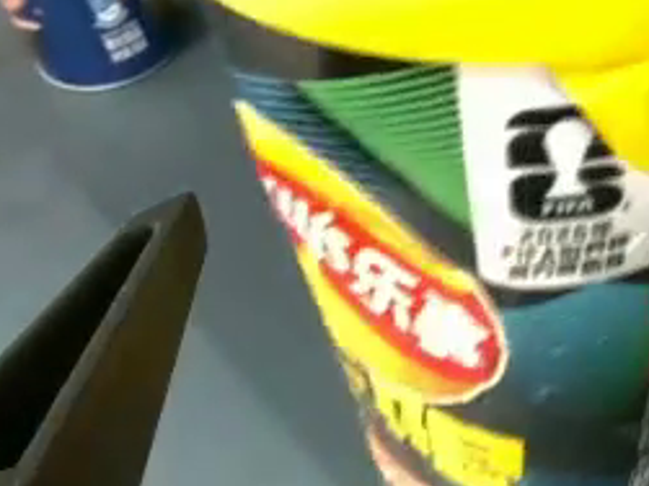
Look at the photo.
Input: Is the teal chips can at <515, 383> less than 0.2 meters from the camera? Reply YES or NO.
Output: YES
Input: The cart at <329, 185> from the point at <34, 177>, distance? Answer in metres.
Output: Cart not found
